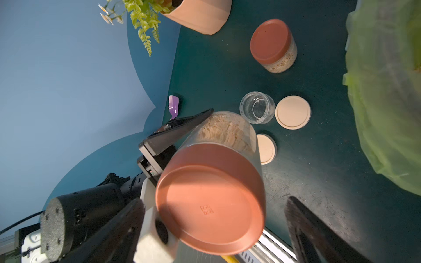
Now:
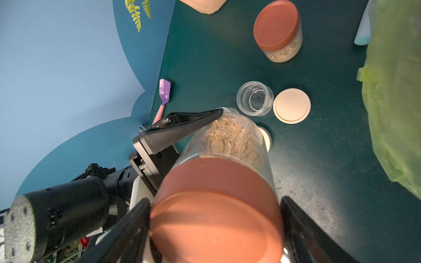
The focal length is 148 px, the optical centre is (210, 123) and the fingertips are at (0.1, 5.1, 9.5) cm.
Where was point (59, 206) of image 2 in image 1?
[83, 207]
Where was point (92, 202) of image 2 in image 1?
[110, 204]
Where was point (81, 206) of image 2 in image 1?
[101, 208]
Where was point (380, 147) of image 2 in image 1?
[366, 143]
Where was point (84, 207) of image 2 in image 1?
[103, 209]
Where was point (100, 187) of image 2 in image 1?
[116, 192]
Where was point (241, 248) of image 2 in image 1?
[231, 220]
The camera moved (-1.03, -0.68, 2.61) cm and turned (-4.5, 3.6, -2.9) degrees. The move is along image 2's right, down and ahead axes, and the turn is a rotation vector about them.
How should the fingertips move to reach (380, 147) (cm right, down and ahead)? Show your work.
Match in image 1: (366, 143)
Lens distortion: small
Corrected for the turn = (366, 143) rotated by (4.5, -3.6, 2.9) degrees = (345, 138)
Disparity in x = 345 − 380 = -35 px
Pixels from centre = 345 − 210 = 135 px
Depth = (focal length × move right − pixels from centre × move ahead) ÷ disparity = (148 × (-1.03) − 135 × 2.61) ÷ (-35) = (-152.44 − 352.35) ÷ (-35) = -504.79 ÷ (-35) = 14.4 cm
Right of the camera = (x − centre x) × depth ÷ focal length = (380 − 210) × 14.4 ÷ 148 = 16.5 cm
Down from the camera = (y − centre y) × depth ÷ focal length = (147 − 123) × 14.4 ÷ 148 = 2.3 cm
From the fingertips = (right, down, depth) − fingertips = (16.5, 2.3, 14.4) − (0.1, 5.1, 9.5) = (16.4, -2.8, 4.9) cm
Between the fingers? no
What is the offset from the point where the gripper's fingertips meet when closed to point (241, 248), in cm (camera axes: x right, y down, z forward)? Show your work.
Match in image 1: (231, 220)
Lens distortion: small
Corrected for the turn = (231, 220) rotated by (4.5, -3.6, 2.9) degrees = (216, 204)
Disparity in y = 204 − 248 = -44 px
Pixels from centre = 204 − 123 = 81 px
Depth = (focal length × move down − pixels from centre × move ahead) ÷ disparity = (148 × (-0.68) − 81 × 2.61) ÷ (-44) = (-100.64 − 211.41) ÷ (-44) = -312.05 ÷ (-44) = 7.1 cm
Right of the camera ≈ 1.5 cm
Down from the camera ≈ 5.6 cm
From the fingertips = (right, down, depth) − fingertips = (1.5, 5.6, 7.1) − (0.1, 5.1, 9.5) = (1.4, 0.5, -2.4) cm
Between the fingers? yes
